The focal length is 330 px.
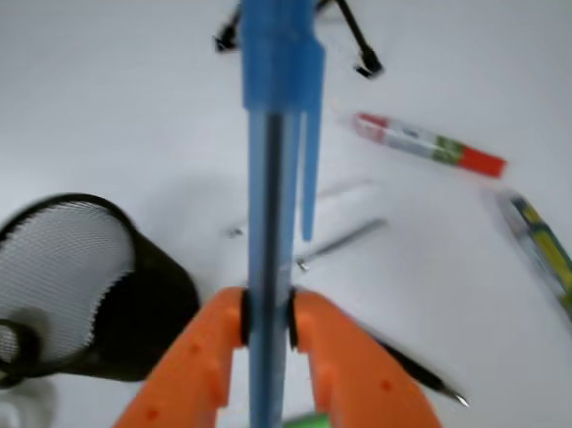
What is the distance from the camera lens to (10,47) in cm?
41.3

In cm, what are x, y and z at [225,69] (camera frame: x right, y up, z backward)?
(-6.7, 15.9, -36.8)

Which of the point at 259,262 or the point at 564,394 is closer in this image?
the point at 259,262

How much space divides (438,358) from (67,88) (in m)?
0.44

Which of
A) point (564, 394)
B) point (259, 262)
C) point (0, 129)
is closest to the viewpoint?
point (259, 262)

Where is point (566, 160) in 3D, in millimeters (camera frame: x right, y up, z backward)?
(240, 46, -283)

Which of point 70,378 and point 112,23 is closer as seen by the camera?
point 70,378

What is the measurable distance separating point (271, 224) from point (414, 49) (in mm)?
356

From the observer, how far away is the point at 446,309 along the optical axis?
236 mm

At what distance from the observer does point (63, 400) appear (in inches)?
9.19

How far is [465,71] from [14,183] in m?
0.46

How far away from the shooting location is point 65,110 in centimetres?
35.8

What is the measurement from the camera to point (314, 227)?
0.896 ft

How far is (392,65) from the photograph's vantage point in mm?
351

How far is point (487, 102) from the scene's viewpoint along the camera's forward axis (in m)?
0.32

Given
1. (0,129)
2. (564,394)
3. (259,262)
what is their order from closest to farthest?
1. (259,262)
2. (564,394)
3. (0,129)

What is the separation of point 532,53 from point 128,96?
1.396 feet

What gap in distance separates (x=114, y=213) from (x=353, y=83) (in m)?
0.27

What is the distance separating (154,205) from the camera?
297 millimetres

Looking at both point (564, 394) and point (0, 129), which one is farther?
point (0, 129)

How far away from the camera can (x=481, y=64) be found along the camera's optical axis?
341mm

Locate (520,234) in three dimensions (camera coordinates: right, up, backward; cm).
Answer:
(17.4, -1.5, -24.7)
